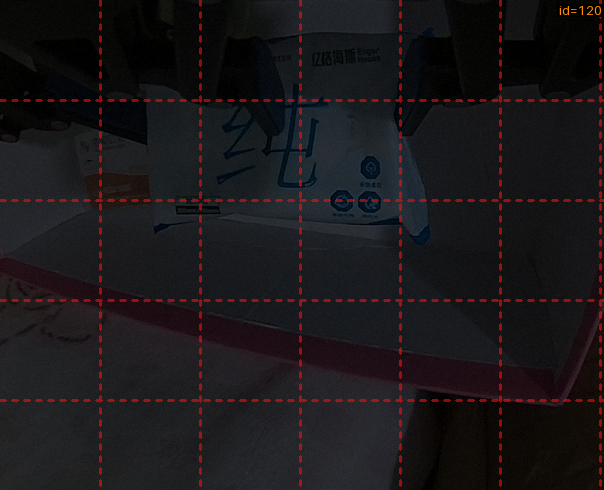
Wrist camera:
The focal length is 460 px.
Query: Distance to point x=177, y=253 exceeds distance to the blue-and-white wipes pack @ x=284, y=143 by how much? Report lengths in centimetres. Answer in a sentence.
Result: Point x=177, y=253 sits 7.6 cm further back.
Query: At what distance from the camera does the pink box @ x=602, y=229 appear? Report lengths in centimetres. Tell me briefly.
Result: About 11.4 cm from the camera.
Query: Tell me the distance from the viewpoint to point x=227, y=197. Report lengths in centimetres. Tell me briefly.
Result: About 16.5 cm.
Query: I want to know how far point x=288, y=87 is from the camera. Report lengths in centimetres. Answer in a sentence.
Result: It's roughly 14.6 cm from the lens.
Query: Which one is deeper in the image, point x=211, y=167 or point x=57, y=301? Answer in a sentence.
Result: Point x=57, y=301 is further away.
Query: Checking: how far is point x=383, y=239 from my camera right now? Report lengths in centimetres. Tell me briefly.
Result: Roughly 24.0 cm from the viewpoint.
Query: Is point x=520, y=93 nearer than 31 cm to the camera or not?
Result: yes
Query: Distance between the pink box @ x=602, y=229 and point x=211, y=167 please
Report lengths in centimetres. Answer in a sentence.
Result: The distance is about 13.3 cm.
